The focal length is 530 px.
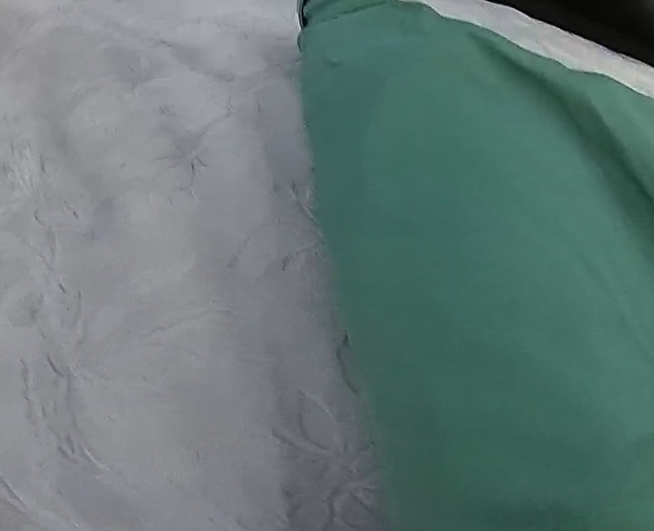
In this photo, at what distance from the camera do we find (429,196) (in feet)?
0.542

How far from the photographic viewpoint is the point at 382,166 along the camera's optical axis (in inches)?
7.00

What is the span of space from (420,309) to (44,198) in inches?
7.12

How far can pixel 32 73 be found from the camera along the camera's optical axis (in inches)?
10.78

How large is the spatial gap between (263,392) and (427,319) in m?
0.073

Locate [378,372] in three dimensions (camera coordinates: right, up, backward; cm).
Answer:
(1.5, -3.1, -15.0)

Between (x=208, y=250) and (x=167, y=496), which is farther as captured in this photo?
(x=208, y=250)

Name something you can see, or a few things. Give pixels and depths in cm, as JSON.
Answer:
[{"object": "green garment", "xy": [570, 343], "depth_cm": 13.4}, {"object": "grey bed cover", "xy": [34, 326], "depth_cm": 18.6}]

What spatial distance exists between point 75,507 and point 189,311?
8.7 cm

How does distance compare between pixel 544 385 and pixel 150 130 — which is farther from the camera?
pixel 150 130

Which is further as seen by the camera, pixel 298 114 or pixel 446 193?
pixel 298 114

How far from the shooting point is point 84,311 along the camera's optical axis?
0.640 ft

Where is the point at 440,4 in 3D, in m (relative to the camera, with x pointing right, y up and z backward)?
(0.086, 0.212, -0.371)

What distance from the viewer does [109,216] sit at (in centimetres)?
22.1

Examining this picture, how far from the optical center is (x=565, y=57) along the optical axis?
0.356 metres

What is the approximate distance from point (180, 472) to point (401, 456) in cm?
8.0

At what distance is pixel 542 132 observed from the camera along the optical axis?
0.595 ft

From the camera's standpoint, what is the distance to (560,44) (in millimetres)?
369
